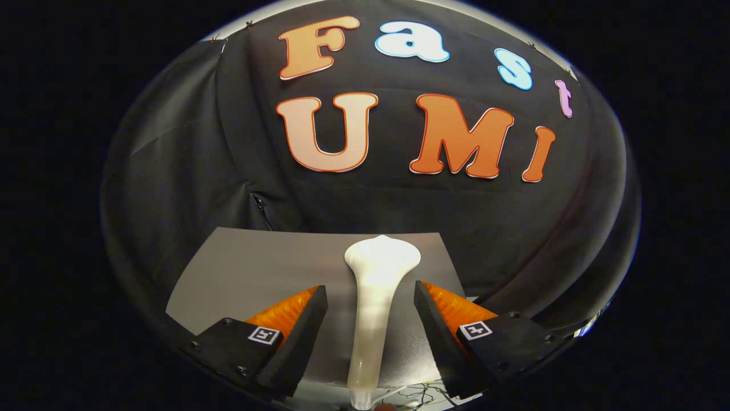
(1) Tell which is farther away: the surface at x=242, y=260 or the surface at x=376, y=110. Answer in a sentence.
Solution: Depth comparison of the surface at x=242, y=260 and the surface at x=376, y=110: the farther is the surface at x=376, y=110.
(2) I'd like the distance from the camera to the surface at x=383, y=185. Round it. Answer in a sentence.
Solution: The estimated depth of the surface at x=383, y=185 from the camera is 72 cm.
(3) Pick the farther one: the surface at x=415, y=132 or the surface at x=295, y=325. Answer in a sentence.
Solution: As for the surface at x=415, y=132 and the surface at x=295, y=325, the farther away is the surface at x=415, y=132.
(4) camera to the surface at x=313, y=109 distance pls
Round it. Tell me briefly.
Solution: The surface at x=313, y=109 is at a depth of 55 cm.
(5) How far away from the viewer does the surface at x=426, y=210 sit? Round it. Answer in a sentence.
Solution: From the lens, the surface at x=426, y=210 is about 76 cm away.
(6) Please determine how far apart the surface at x=383, y=185 and the surface at x=295, y=325 are. Round it. Answer in a sentence.
Solution: From the surface at x=383, y=185 to the surface at x=295, y=325 it is 68 cm.
(7) Quick check: how far is the surface at x=415, y=132 from the surface at x=376, y=110? Round it. Answer in a sentence.
Solution: The surface at x=415, y=132 and the surface at x=376, y=110 sit about 16 cm from each other.
